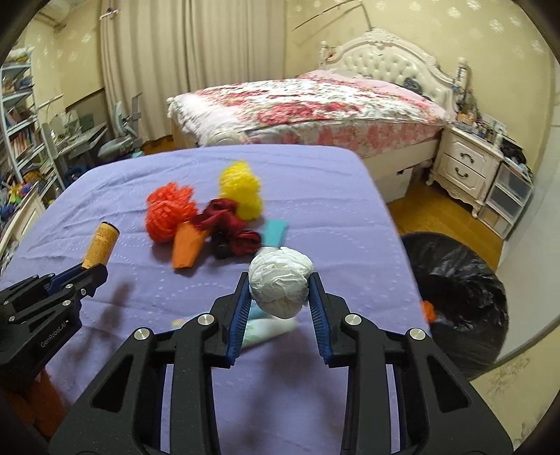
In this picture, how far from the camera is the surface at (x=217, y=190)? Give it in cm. 29.8
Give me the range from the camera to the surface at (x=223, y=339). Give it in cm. 6.7
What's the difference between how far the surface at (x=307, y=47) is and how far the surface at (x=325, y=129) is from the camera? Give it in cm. 164.3
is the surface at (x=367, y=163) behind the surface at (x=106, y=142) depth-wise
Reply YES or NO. NO
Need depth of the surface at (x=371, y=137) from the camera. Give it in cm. 81.9
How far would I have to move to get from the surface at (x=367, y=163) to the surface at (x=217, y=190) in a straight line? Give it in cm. 83.1
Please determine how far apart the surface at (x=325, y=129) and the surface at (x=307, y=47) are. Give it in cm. 279.7
